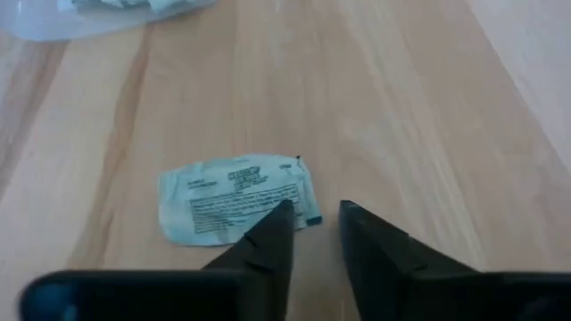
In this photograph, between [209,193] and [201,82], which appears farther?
[201,82]

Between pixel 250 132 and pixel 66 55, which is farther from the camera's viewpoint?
pixel 66 55

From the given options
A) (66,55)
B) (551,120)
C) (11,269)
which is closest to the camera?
(11,269)

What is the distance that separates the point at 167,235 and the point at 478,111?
0.499 ft

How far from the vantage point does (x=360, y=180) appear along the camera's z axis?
123 millimetres

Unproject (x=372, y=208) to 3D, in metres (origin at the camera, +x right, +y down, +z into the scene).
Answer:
(0.035, 0.019, 0.117)

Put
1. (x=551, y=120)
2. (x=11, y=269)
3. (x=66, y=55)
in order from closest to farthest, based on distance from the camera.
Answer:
(x=11, y=269) → (x=551, y=120) → (x=66, y=55)

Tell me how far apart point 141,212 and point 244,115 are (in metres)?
0.063

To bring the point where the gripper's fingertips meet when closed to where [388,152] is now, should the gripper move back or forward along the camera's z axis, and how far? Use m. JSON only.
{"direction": "forward", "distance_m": 0.020}

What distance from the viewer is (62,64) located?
0.159 meters

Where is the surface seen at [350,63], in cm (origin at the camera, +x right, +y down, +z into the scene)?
(3.4, -5.3, 15.6)

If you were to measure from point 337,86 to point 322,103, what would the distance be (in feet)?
0.046

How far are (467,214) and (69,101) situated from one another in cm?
19.3

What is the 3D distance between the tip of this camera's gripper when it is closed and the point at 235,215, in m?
0.031

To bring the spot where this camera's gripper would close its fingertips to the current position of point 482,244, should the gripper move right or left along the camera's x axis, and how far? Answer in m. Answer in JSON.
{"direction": "right", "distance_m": 0.064}

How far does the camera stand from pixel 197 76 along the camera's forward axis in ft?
0.501

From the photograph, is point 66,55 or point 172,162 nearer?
point 172,162

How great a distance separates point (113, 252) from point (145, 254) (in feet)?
0.043

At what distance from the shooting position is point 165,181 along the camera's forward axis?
0.122 meters

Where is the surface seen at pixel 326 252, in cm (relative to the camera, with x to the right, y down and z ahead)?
(1.5, 3.4, 10.9)

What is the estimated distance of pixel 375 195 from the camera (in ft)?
0.392

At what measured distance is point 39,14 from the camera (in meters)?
0.150

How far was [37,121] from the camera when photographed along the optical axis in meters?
0.140

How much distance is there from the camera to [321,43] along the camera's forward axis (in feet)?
0.538

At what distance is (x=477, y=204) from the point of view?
117 mm

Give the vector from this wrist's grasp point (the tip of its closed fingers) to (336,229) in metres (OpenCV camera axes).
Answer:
(0.009, 0.008, 0.004)

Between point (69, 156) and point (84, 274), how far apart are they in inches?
4.82
